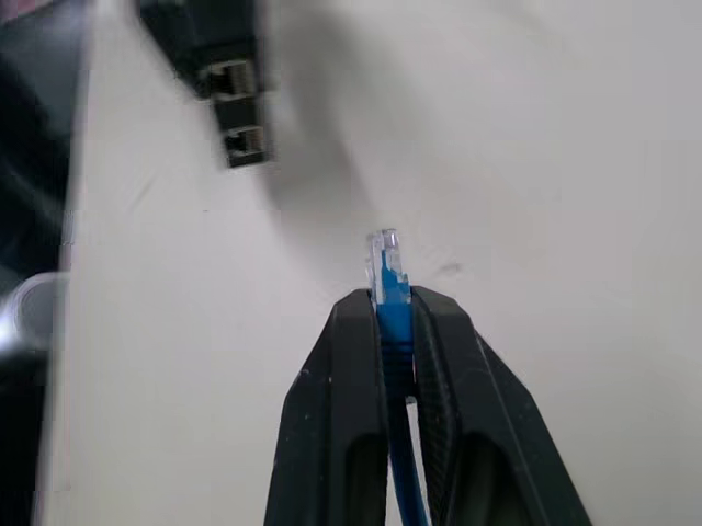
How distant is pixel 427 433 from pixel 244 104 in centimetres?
11.4

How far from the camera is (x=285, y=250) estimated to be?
0.171 meters

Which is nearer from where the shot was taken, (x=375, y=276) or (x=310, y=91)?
(x=375, y=276)

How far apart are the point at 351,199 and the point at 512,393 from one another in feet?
0.399

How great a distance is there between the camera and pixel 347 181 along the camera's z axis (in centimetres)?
18.2

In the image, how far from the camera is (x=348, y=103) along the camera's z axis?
0.201 metres

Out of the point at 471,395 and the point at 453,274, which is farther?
the point at 453,274

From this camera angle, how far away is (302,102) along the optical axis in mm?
207

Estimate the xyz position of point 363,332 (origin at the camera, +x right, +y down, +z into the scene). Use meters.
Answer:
(0.003, 0.012, 0.075)

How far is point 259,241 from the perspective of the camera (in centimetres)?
17.5

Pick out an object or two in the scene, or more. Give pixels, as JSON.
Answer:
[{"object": "thin bright blue Ethernet cable", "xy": [391, 287]}]

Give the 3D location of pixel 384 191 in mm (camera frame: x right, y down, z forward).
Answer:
(16, -29, 176)

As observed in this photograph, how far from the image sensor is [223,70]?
0.420ft

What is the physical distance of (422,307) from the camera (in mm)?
84

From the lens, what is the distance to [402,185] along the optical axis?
0.577 feet

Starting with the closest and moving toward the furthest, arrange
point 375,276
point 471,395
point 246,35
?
point 471,395
point 375,276
point 246,35

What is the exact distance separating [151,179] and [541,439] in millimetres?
195
